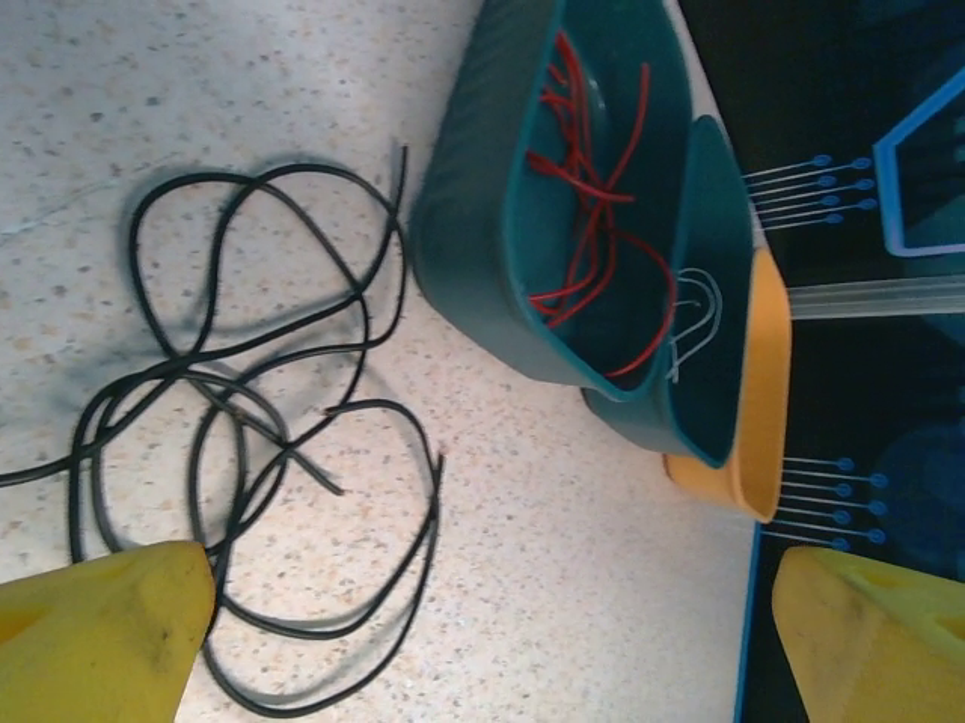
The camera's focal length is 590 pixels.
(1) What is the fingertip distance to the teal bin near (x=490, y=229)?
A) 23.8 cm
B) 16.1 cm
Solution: B)
